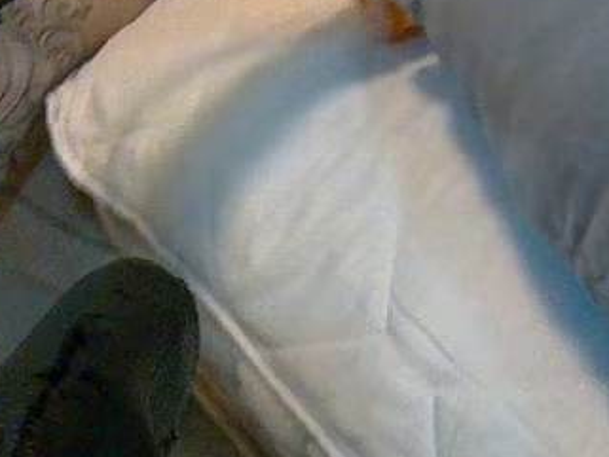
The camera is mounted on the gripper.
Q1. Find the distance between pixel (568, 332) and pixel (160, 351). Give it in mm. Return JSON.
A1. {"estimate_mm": 235}

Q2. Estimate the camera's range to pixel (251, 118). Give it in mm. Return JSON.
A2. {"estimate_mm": 467}

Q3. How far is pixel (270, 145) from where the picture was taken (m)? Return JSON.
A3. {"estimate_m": 0.445}

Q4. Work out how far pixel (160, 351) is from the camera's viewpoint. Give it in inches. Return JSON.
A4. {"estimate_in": 3.4}

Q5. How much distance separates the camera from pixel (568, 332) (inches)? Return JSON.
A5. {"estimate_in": 11.4}

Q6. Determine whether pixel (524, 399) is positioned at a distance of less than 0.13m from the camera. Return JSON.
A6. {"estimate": false}

